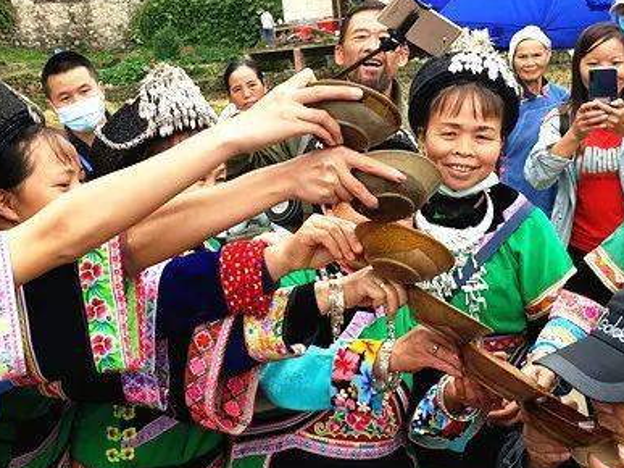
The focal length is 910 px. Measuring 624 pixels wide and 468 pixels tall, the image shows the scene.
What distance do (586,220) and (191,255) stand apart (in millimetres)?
2489

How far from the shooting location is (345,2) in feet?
89.6

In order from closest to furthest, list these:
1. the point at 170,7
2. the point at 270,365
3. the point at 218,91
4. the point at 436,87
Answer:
the point at 270,365 < the point at 436,87 < the point at 218,91 < the point at 170,7

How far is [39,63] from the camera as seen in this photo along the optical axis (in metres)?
29.0

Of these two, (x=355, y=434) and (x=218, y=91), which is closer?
(x=355, y=434)

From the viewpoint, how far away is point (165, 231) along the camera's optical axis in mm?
2011

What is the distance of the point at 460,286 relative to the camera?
263 cm

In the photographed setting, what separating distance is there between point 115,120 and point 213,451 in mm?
1130

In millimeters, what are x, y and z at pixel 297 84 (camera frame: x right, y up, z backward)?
(-27, 274, -1670)

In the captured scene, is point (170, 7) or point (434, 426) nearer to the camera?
point (434, 426)

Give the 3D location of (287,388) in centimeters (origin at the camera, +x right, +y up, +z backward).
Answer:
(-6, -38, -224)

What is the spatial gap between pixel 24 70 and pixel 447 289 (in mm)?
26758

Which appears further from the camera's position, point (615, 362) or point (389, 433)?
point (389, 433)

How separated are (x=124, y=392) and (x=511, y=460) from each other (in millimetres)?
975

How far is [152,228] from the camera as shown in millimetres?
2035

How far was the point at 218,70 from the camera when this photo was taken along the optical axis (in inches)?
983

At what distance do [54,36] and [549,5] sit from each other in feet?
85.3

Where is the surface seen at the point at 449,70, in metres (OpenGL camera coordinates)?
(0.39, 0.47, -2.64)

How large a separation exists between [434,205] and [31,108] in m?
1.22

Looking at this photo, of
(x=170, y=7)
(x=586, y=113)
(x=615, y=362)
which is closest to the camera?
(x=615, y=362)

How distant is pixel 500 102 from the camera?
267 centimetres

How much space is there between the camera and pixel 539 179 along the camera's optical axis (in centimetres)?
413

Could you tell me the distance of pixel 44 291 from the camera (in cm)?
180
